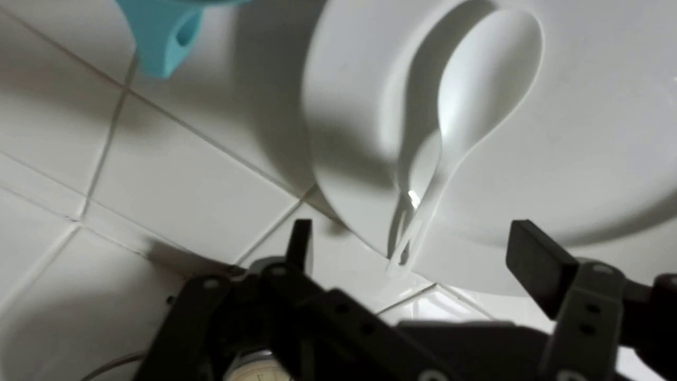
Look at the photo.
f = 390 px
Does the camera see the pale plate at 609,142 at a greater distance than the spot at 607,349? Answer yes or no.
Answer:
yes
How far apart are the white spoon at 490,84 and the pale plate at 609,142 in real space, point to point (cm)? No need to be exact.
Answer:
6 cm
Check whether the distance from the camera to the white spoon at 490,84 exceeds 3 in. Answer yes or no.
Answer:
yes
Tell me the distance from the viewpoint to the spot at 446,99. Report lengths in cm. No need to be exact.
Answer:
16 cm
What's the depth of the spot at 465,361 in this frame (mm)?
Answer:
84 mm
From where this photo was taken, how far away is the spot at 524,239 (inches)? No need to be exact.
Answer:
6 in
